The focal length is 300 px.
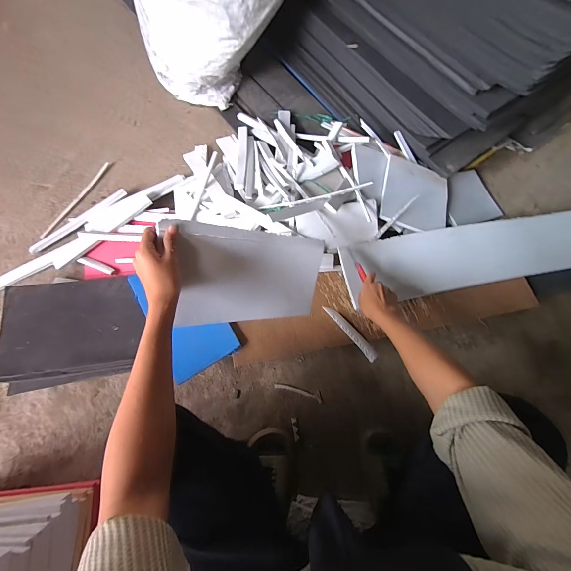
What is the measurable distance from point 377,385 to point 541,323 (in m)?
0.45

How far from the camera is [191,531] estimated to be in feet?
1.33

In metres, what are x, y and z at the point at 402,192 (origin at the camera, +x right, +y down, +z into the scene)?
(0.279, -0.223, 0.712)

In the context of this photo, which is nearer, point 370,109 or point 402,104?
point 402,104

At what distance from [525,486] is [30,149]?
1.30 m

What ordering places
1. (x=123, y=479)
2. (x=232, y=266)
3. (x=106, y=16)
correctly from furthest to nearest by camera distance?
1. (x=106, y=16)
2. (x=232, y=266)
3. (x=123, y=479)

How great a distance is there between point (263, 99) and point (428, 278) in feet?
2.51

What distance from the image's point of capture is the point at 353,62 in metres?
0.80

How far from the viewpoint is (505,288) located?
71.2cm

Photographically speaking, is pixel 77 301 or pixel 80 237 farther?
pixel 80 237

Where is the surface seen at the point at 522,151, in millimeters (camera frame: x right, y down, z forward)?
(717, -407, 900)

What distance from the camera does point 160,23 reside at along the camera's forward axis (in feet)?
2.48

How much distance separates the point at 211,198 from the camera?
754mm

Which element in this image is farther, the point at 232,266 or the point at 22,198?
the point at 22,198

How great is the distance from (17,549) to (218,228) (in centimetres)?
48.1

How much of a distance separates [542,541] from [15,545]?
21.87 inches

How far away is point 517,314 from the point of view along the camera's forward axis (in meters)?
0.74

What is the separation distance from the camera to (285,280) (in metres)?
0.54

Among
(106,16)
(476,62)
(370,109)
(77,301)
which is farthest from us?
(106,16)

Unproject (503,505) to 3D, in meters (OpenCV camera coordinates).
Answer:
(0.174, 0.176, 0.237)

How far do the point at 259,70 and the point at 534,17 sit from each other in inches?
30.19

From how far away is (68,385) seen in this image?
0.68 meters

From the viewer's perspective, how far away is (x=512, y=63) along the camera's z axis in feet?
1.78
